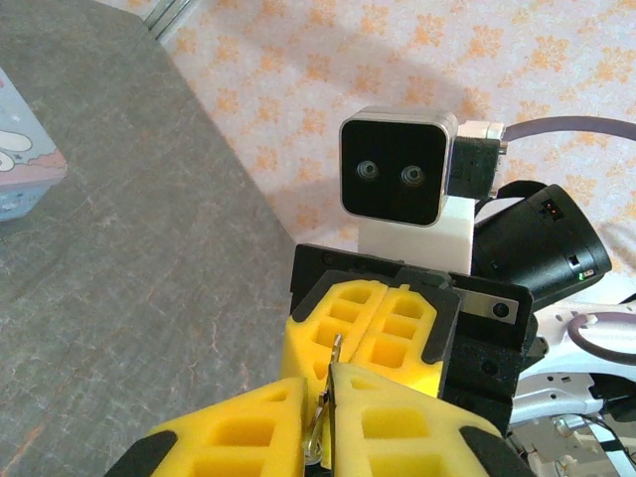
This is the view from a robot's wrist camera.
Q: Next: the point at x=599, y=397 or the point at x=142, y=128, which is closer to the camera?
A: point at x=599, y=397
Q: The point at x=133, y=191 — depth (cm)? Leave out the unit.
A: 49.8
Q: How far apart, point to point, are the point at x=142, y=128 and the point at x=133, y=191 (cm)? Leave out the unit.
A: 13.2
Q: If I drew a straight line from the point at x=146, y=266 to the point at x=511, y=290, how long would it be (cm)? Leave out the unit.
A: 40.6
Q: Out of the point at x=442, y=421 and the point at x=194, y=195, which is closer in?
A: point at x=442, y=421
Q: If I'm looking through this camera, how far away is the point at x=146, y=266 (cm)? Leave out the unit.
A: 45.5
